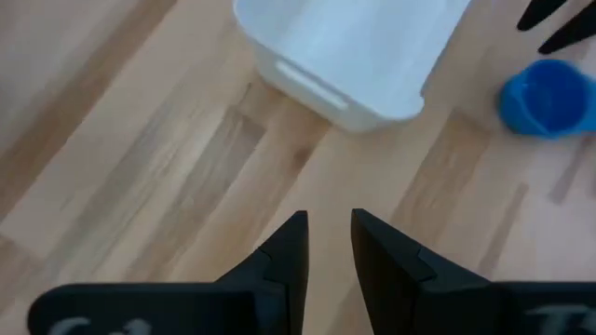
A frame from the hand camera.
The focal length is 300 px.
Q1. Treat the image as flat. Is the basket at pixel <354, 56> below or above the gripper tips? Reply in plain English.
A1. The basket at pixel <354, 56> appears above the gripper tips in the image.

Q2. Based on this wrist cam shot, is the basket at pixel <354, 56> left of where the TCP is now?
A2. no

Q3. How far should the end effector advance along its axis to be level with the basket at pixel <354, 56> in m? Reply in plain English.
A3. Projected onto the approach axis, the distance from the fingertips to the basket at pixel <354, 56> comes to 0.194 m.

